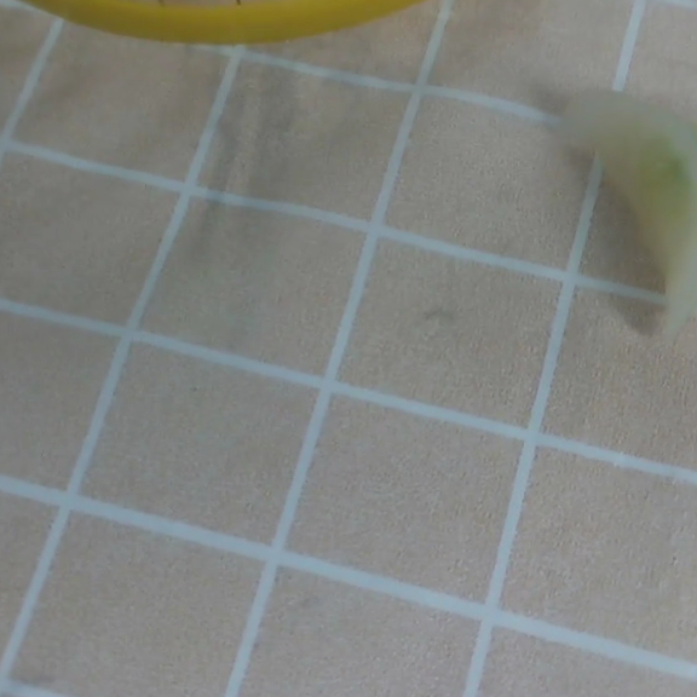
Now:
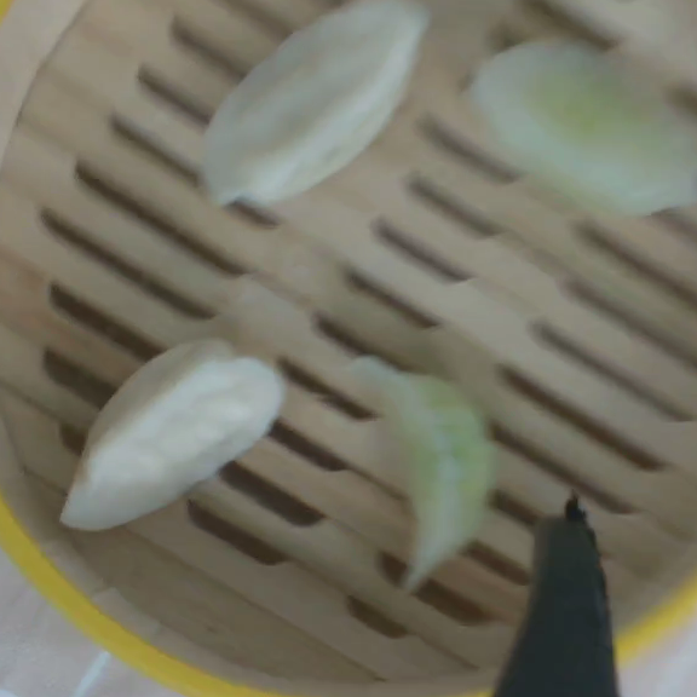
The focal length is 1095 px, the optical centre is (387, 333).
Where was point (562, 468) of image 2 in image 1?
out of view
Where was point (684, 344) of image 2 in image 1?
out of view
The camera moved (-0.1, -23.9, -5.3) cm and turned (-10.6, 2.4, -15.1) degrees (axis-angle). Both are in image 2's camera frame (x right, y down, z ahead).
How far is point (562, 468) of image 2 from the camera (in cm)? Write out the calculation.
In image 1: out of view, so can't triangulate
Estimated depth ≈ 32.6 cm
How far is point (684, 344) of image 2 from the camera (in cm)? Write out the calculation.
In image 1: out of view, so can't triangulate
Estimated depth ≈ 33.0 cm
